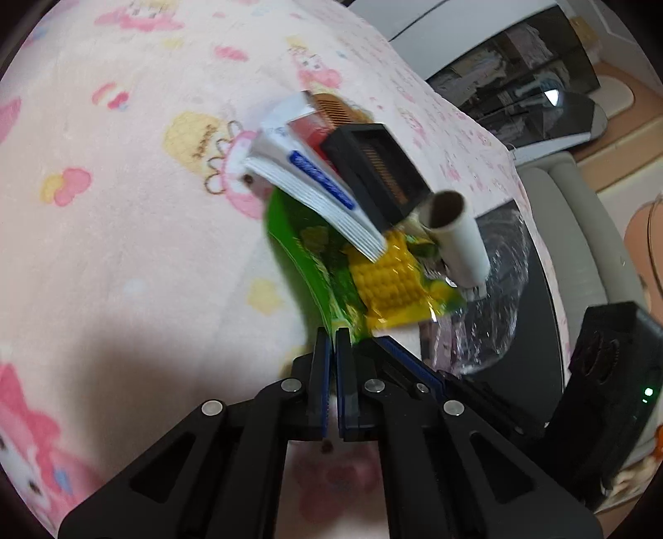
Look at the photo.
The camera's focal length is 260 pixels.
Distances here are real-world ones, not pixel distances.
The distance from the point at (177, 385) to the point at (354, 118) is 218 millimeters.
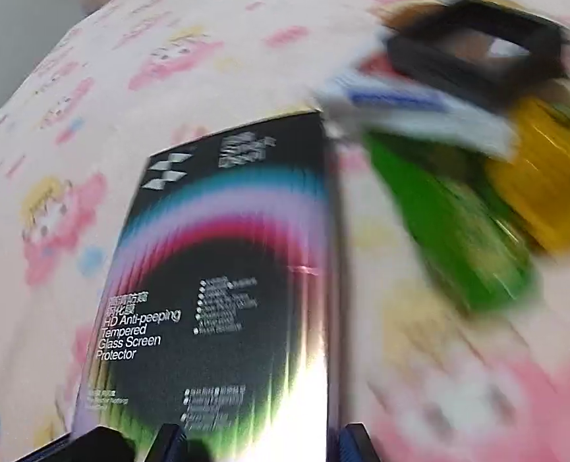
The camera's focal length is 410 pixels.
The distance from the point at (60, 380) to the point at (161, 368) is 93 millimeters.
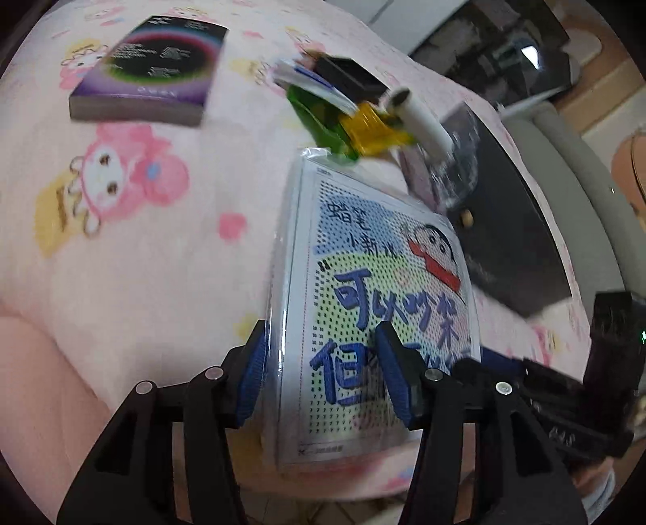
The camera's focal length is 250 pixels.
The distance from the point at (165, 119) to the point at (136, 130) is 21 millimeters.
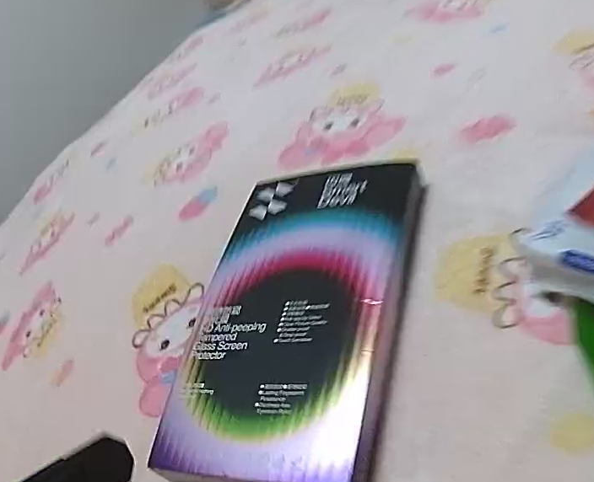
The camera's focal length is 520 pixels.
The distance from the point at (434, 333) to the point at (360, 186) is 100 millimeters.
